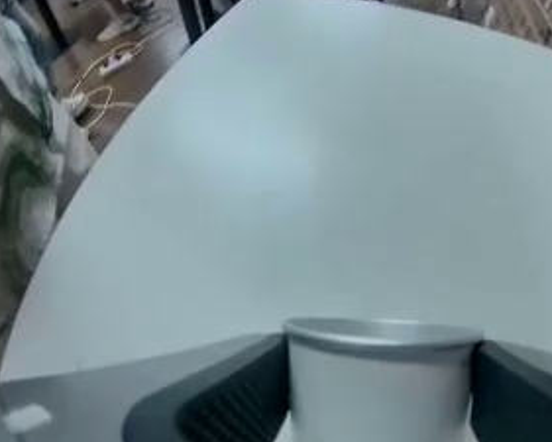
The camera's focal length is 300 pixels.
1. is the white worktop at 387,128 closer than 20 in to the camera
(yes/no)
Yes
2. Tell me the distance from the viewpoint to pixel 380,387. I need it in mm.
74 mm
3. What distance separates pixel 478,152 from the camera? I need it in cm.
18.8 cm
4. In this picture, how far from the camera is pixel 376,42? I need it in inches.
10.5 in
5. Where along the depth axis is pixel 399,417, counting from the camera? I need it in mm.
70 mm
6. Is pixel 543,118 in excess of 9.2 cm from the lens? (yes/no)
Yes
